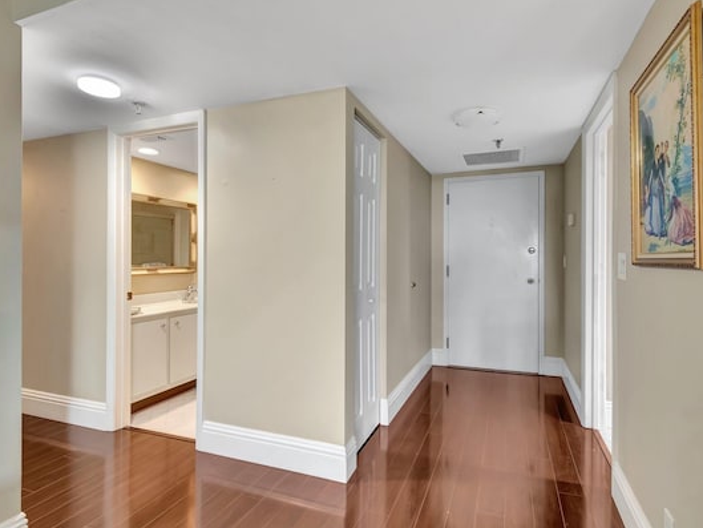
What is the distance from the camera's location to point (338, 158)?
212 centimetres

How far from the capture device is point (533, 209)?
12.9 ft

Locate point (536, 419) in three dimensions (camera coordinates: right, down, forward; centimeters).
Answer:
(143, 120, 286)

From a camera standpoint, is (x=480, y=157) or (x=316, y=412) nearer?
(x=316, y=412)

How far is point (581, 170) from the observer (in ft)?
9.19

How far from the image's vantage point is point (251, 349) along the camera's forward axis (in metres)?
2.36

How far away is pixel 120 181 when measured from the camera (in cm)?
285

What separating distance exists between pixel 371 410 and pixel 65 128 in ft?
9.91

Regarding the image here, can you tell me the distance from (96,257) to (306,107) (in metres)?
1.96

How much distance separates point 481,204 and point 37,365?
4.28 metres

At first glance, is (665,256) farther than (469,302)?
No

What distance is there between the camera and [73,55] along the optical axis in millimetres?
1849

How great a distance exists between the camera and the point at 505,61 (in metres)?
1.79

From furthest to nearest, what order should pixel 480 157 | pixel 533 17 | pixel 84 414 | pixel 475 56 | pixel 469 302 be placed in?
pixel 469 302 → pixel 480 157 → pixel 84 414 → pixel 475 56 → pixel 533 17

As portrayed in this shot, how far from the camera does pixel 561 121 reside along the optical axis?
2.59m

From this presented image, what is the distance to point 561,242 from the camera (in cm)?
383

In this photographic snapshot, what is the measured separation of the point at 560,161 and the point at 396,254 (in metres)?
2.10

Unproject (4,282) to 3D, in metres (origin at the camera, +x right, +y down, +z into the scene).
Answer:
(-1.43, 0.08, 1.63)

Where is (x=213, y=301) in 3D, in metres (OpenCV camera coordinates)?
(-0.88, 0.24, 2.46)

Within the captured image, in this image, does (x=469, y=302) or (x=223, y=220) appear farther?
(x=469, y=302)

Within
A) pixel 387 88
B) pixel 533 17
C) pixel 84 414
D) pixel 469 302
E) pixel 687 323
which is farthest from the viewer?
pixel 469 302

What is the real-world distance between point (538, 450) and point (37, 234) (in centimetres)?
400

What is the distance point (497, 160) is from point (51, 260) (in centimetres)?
388
